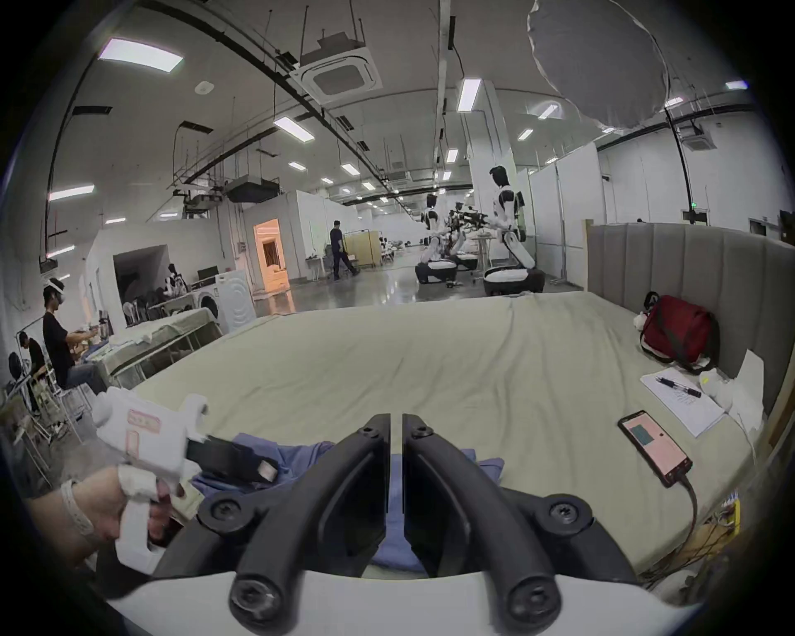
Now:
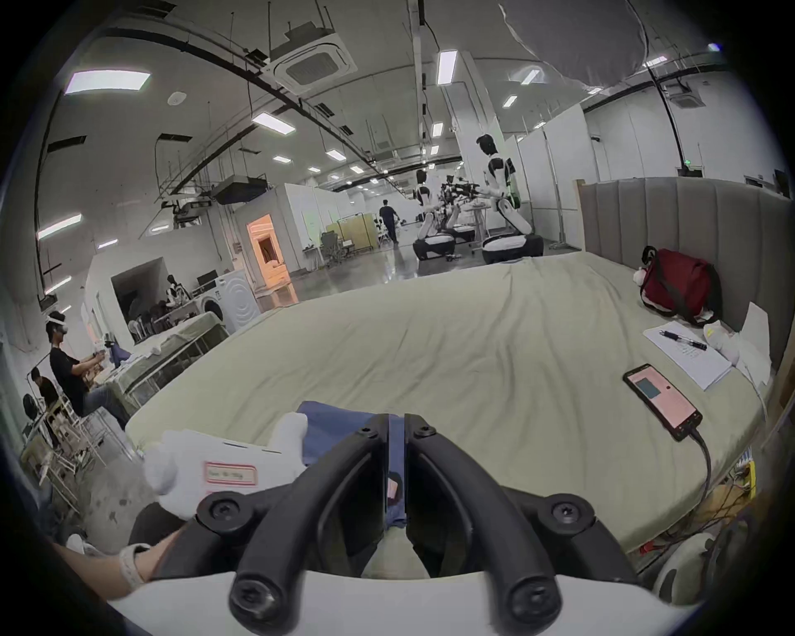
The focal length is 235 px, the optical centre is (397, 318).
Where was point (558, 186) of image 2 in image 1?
[565, 222]
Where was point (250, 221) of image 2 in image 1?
[258, 223]
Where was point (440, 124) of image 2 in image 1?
[455, 151]
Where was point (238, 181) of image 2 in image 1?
[251, 181]
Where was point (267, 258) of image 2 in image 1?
[269, 262]
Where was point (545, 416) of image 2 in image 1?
[538, 457]
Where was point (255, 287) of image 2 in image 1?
[254, 290]
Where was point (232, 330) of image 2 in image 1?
[226, 331]
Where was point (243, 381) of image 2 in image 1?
[232, 386]
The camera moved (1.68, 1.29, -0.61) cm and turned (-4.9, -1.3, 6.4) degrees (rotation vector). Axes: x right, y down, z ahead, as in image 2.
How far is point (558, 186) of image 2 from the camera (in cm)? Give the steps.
Match in image 1: (565, 222)
Lens distortion: too large to triangulate
Depth ≈ 234.8 cm
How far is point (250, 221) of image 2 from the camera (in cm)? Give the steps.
Match in image 1: (258, 223)
Lens distortion: too large to triangulate
Depth ≈ 645.8 cm
